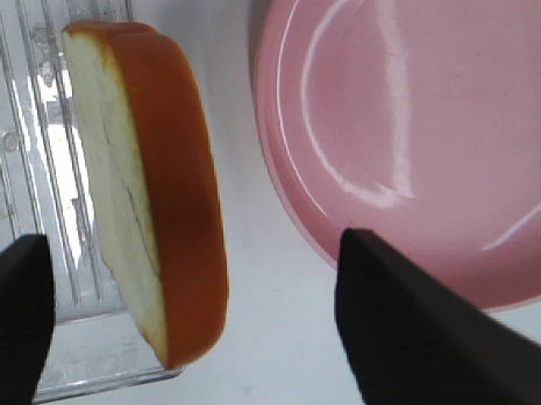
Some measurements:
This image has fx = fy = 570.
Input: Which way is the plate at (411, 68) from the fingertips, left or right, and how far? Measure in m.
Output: right by 0.107 m
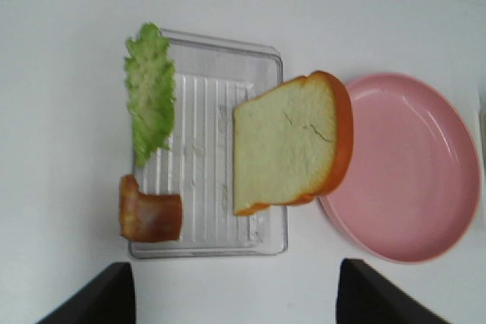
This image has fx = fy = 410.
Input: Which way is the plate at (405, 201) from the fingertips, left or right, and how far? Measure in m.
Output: right by 0.194 m
